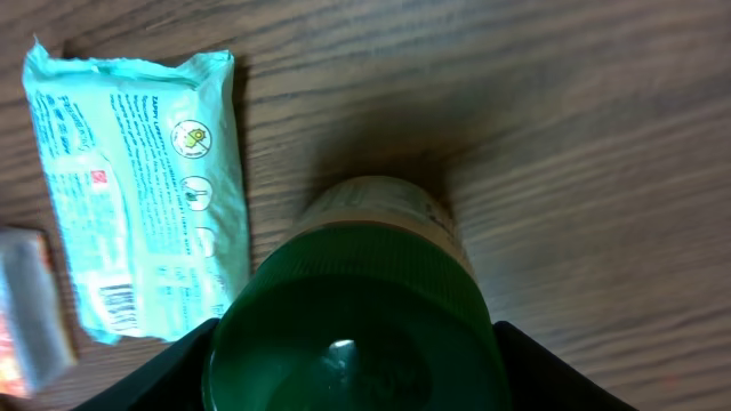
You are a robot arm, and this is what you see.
(1) Work out how far the surface at (246, 243) is from the camera's viewpoint. Use mm. No need to be exact.
Solution: Around 155 mm.
(2) depth of the surface at (442, 79)
Use mm. No need to be exact.
Solution: Around 135 mm.
(3) what is distance between the surface at (179, 260) and the surface at (271, 305)
Use mm. No need to be exact.
Solution: Around 90 mm.
(4) Checking: how far is the surface at (25, 167) from my camera right now in mm? No need to be exact.
Solution: Around 163 mm.
(5) Judging by depth only, is the surface at (179, 260) nearer to the viewer than the surface at (271, 305)? Answer yes or no.
Solution: No.
(6) Is the gap between the camera and the surface at (408, 169) smaller than 60 mm? Answer yes or no.
Solution: No.
(7) Say how far the surface at (442, 79) is from the surface at (246, 243). Use mm. No need to be exact.
Solution: Around 102 mm.
